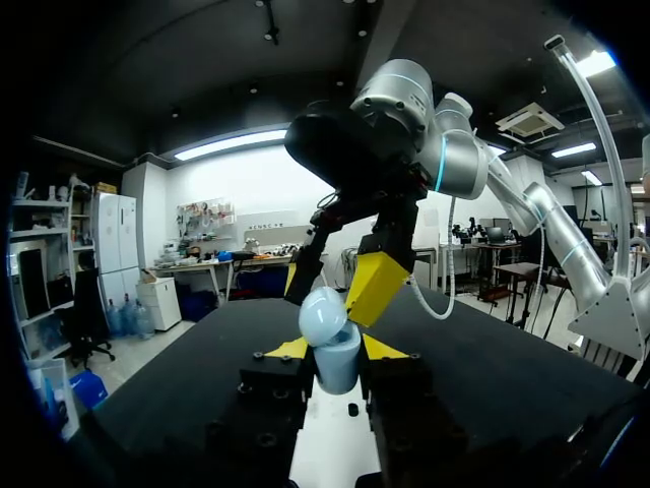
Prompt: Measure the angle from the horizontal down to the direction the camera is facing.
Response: 2 deg

